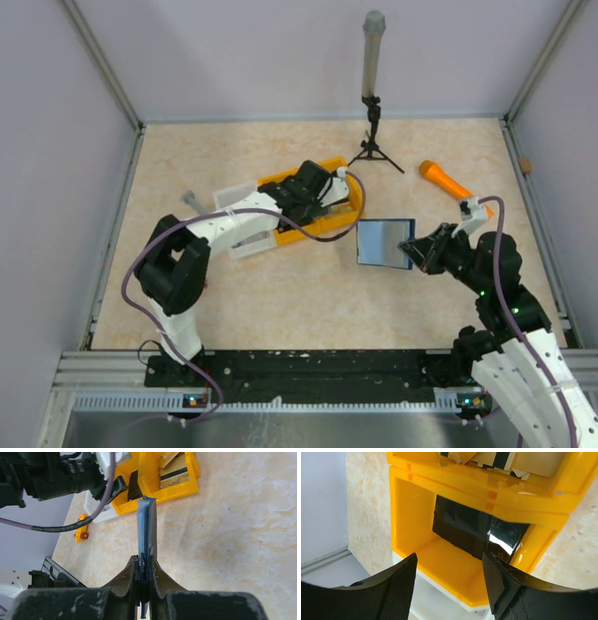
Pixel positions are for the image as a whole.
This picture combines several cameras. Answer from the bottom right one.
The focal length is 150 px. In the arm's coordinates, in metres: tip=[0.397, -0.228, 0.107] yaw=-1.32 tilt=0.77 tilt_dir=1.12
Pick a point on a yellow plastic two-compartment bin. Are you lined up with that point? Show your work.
Yellow plastic two-compartment bin: pixel (406, 522)
Where the gripper would land if lowered vertically: (485, 532)
Error right in the picture: about -0.093 m
Error up in the picture: about 0.011 m
Picture right, in the arm's axes = (cos(yaw), sin(yaw)) = (cos(-1.32), sin(-1.32)) = (0.248, -0.969)
Picture up, in the arm's axes = (-sin(yaw), cos(yaw)) = (0.969, 0.248)
Move = error right * picture right + error up * picture up = -0.093 * (0.248, -0.969) + 0.011 * (0.969, 0.248) = (-0.012, 0.093) m
Target = tip + move = (0.397, -0.228) + (-0.012, 0.093) = (0.385, -0.135) m
Length of the move = sqrt((-0.012)^2 + 0.093^2) = 0.094 m
Lined up (within 0.02 m)? 0.094 >= 0.02, so no
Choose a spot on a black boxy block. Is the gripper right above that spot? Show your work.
Black boxy block: pixel (465, 527)
Where the gripper would land if lowered vertically: (485, 532)
Error right in the picture: about -0.031 m
Error up in the picture: about 0.002 m
Picture right, in the arm's axes = (cos(yaw), sin(yaw)) = (cos(-1.32), sin(-1.32)) = (0.248, -0.969)
Picture up, in the arm's axes = (-sin(yaw), cos(yaw)) = (0.969, 0.248)
Move = error right * picture right + error up * picture up = -0.031 * (0.248, -0.969) + 0.002 * (0.969, 0.248) = (-0.006, 0.031) m
Target = tip + move = (0.397, -0.228) + (-0.006, 0.031) = (0.391, -0.197) m
Length of the move = sqrt((-0.006)^2 + 0.031^2) = 0.032 m
Lined up (within 0.02 m)? 0.032 >= 0.02, so no
